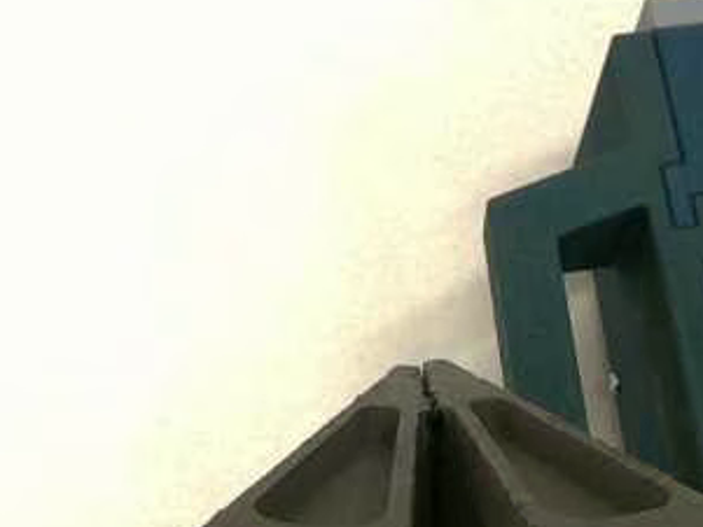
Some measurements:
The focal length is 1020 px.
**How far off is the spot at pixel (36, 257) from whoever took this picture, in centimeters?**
about 32.0 cm

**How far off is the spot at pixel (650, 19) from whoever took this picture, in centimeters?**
about 25.0 cm

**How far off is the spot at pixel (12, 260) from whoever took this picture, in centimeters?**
about 32.0 cm

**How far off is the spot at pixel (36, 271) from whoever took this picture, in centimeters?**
about 31.9 cm

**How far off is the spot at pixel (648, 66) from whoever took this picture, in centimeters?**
about 24.5 cm

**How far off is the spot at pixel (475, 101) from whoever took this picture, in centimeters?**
about 33.2 cm

